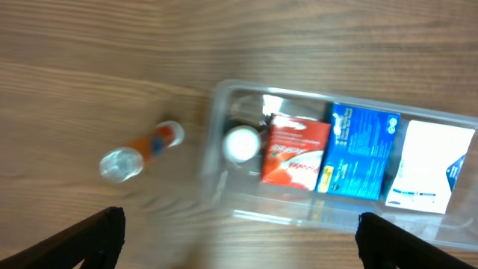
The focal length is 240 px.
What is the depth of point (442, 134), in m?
0.28
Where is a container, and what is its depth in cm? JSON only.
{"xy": [261, 202], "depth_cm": 35.3}
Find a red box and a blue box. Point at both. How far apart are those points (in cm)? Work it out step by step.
Red box: at (297, 139), depth ~ 30.0 cm
Blue box: at (364, 127), depth ~ 29.4 cm
Difference in the image plane ~ 8.1 cm
Depth difference = 30.0 - 29.4 = 0.6 cm
Distance = sqrt(difference in the image plane**2 + depth difference**2) = sqrt(8.1**2 + 0.6**2) = 8.1 cm
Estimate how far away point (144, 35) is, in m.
0.31
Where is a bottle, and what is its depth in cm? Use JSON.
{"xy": [123, 163], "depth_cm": 20.3}
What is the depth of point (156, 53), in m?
0.32
